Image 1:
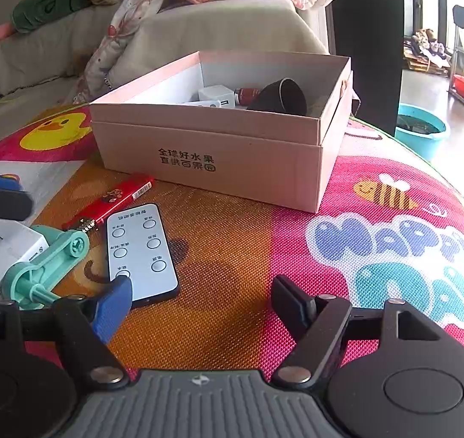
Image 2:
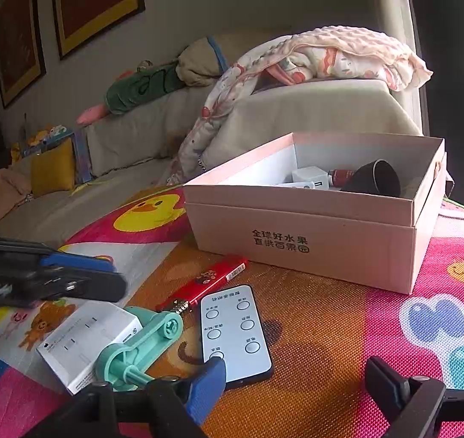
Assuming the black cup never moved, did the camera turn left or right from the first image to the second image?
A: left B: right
A
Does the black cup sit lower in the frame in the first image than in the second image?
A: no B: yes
A
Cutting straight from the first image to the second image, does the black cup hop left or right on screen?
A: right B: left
A
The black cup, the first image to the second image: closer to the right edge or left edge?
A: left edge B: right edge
B
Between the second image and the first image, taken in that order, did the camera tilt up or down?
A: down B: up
A
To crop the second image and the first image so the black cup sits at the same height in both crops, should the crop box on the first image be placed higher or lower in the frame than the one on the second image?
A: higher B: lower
A
